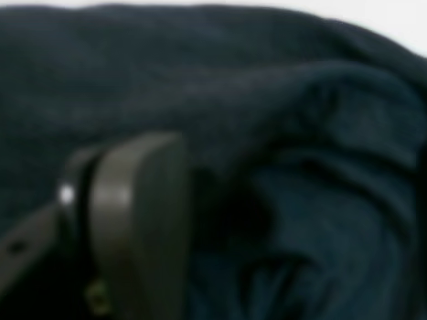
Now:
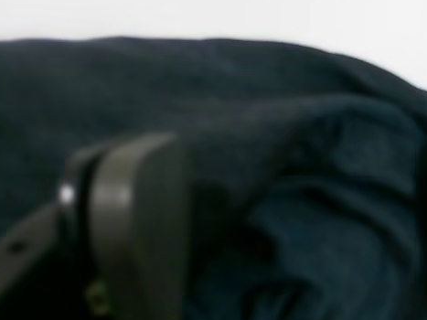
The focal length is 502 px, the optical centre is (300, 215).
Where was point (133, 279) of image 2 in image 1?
on the gripper
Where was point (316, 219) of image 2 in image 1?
[319, 188]
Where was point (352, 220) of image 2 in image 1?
[355, 190]
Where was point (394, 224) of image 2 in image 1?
[399, 193]
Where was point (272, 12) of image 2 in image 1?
out of view
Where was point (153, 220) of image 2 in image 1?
on the gripper
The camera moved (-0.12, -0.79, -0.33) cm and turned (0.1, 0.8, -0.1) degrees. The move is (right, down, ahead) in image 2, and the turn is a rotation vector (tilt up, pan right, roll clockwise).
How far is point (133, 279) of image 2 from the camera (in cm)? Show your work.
Same point in image 1: it moves with the camera, so can't triangulate
Depth by eye: about 7.9 cm
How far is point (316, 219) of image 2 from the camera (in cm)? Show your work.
Same point in image 1: (319, 188)
Lens distortion: small
Corrected for the turn = (319, 188) rotated by (-0.1, -0.8, 0.1) degrees = (312, 189)
Disparity in y = 189 - 219 = -30 px
Pixels from centre = 189 - 215 = -26 px
Depth = (focal length * move down - pixels from centre * move ahead) / disparity = (502 * (-0.79) - (-26) * (-0.33)) / (-30) = (-396.58 - 8.58) / (-30) = -405.16 / (-30) = 13.5 cm
